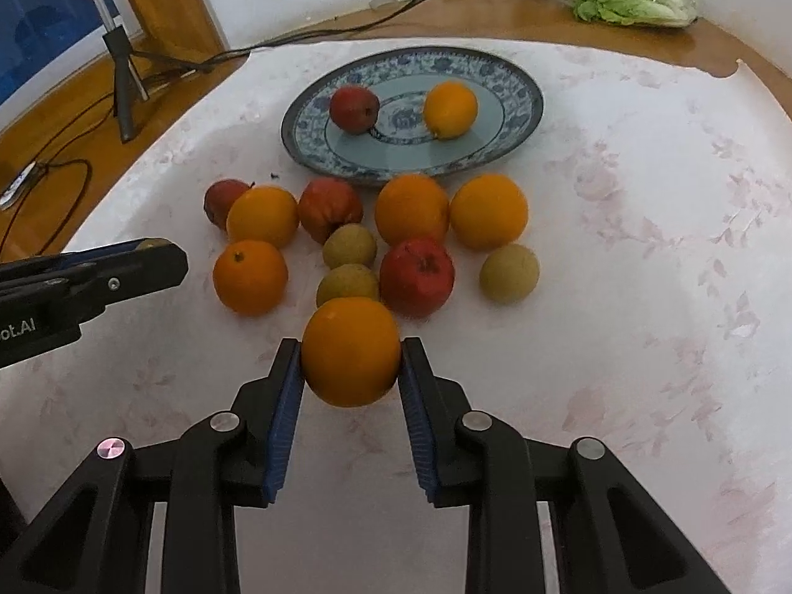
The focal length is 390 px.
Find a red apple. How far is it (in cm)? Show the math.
Position in the image: (354, 108)
Edges: (329, 102), (377, 116)
Size in the image = √((377 − 329)² + (116 − 102)²) = 50 px
Actual size ≈ 3.2 cm
Depth = focal length × actual size / size in the image = 390 × 3.2 / 50 = 25.0 cm
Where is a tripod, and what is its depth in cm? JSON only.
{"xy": [119, 45], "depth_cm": 37.2}
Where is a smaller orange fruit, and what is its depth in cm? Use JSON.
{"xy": [451, 110], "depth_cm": 20.5}
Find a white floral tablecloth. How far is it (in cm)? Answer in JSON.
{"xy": [664, 281], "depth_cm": 13.5}
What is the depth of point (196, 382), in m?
0.162
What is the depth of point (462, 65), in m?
0.270
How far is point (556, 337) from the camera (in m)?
0.137
